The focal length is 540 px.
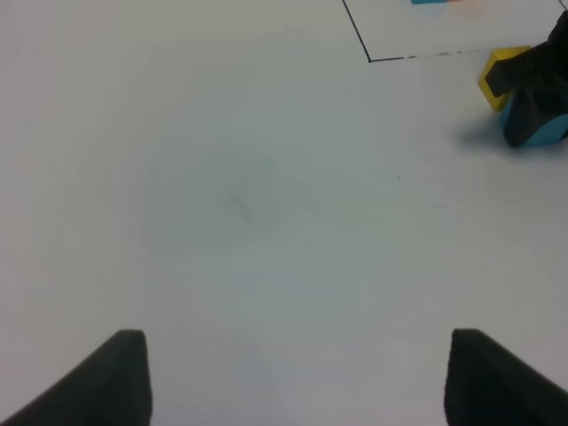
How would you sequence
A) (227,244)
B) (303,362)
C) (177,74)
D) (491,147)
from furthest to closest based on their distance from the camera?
(177,74), (491,147), (227,244), (303,362)

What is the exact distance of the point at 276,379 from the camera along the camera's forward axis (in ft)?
1.124

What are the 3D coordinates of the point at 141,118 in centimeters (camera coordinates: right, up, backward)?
(-12.1, 7.9, -46.5)

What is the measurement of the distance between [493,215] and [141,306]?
26.8cm

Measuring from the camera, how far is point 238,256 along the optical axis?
1.286ft

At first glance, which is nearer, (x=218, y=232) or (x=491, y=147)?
(x=218, y=232)

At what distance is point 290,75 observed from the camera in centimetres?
49.8

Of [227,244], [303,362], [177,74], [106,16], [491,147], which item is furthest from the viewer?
[106,16]

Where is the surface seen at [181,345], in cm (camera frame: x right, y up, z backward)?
(-6.6, -8.9, -35.4)

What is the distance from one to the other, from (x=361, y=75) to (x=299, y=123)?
3.28 inches

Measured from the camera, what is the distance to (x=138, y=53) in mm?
510

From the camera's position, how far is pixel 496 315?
36.9 centimetres

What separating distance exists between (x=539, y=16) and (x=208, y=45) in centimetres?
33.3

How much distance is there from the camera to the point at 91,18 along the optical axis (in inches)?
21.16

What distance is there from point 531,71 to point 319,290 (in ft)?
0.743

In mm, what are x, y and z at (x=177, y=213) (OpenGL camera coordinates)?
(-81, -3, -411)

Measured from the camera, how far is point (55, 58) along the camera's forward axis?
505mm

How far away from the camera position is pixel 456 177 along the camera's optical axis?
43.4cm

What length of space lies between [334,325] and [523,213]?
6.89 inches

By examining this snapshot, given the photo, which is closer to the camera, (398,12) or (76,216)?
(76,216)

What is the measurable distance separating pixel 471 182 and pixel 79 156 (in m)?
0.316

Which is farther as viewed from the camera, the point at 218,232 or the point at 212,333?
the point at 218,232

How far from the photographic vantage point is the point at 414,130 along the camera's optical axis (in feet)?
1.518
